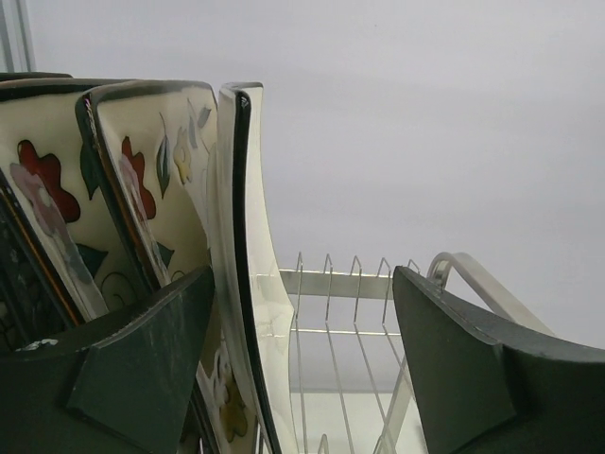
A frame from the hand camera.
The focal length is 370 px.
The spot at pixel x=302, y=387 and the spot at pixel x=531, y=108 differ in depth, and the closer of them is the spot at pixel x=531, y=108.
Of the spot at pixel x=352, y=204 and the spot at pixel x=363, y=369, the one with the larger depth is the spot at pixel x=363, y=369.
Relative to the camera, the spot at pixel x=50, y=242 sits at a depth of 5 inches.
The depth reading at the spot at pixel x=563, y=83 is 22 inches.
